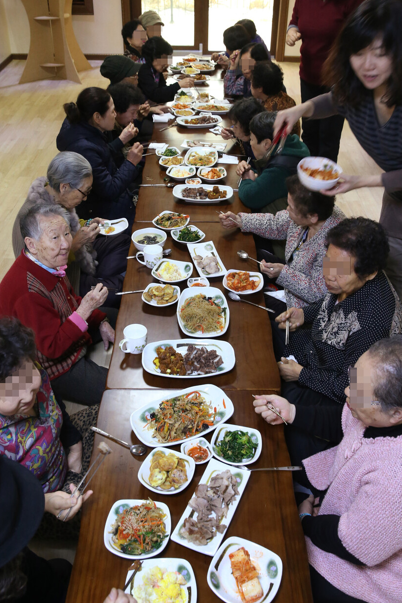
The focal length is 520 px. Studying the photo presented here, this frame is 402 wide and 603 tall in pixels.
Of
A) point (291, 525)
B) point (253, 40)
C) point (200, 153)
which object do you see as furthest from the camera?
point (253, 40)

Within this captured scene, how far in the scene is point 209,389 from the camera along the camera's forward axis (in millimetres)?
1833

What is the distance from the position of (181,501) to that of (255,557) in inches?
10.1

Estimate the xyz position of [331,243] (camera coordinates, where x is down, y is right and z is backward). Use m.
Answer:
(-0.23, 0.52, -2.04)

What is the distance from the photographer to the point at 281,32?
27.6 feet

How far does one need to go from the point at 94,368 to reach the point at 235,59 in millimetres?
3600

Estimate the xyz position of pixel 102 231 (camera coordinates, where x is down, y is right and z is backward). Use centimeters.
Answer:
(-43, -60, -311)

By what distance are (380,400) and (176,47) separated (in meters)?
8.82

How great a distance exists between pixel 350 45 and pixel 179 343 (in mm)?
1309

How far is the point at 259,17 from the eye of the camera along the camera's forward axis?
8.55 meters

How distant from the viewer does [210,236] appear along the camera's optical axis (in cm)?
276

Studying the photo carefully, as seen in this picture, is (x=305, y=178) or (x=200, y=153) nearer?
(x=305, y=178)

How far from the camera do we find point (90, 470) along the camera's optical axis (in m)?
1.59

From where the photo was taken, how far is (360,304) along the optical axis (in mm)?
2055

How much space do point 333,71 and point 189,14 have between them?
7496 mm

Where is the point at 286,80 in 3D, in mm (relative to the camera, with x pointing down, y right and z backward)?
(-3434, 1323, -7942)

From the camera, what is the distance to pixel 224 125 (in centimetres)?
426

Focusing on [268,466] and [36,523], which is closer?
[36,523]

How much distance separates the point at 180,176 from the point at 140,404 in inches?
75.7

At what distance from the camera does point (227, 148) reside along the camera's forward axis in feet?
12.6

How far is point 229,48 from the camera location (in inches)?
201

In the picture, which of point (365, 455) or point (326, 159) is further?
point (326, 159)

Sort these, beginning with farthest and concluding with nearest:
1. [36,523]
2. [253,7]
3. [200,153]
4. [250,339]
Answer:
[253,7] → [200,153] → [250,339] → [36,523]
